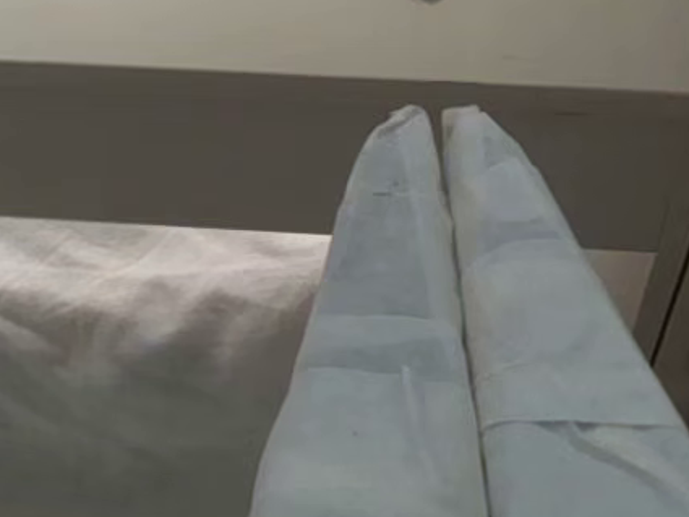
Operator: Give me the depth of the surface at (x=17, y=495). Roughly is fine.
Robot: Approx. 83 cm.
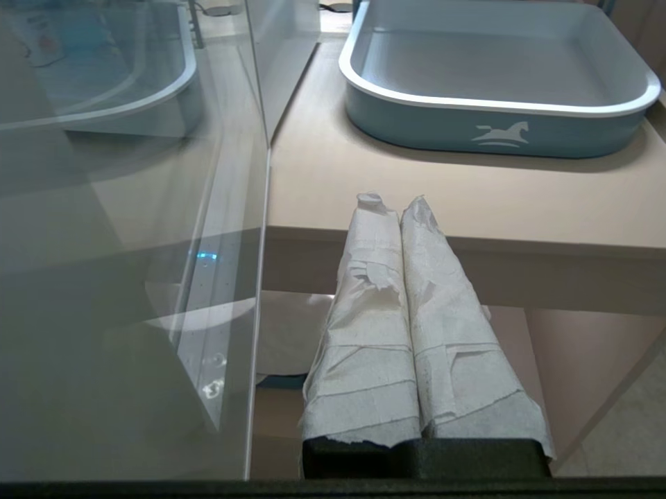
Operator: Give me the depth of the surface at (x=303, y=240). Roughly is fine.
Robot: Approx. 41 cm.
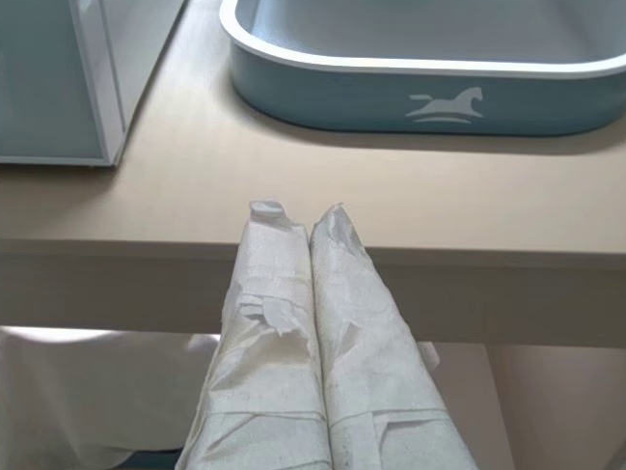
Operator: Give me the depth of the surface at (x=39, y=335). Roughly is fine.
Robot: Approx. 65 cm.
